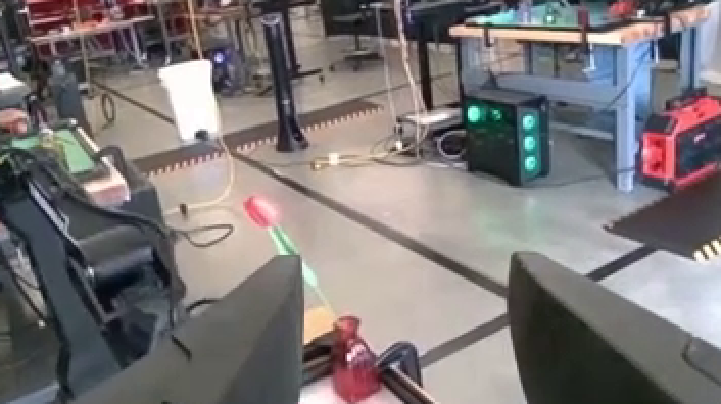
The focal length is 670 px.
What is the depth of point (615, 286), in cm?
262.3
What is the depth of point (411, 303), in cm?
272.3
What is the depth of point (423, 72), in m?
4.669
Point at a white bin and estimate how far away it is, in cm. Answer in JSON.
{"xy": [184, 78], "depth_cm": 523.2}
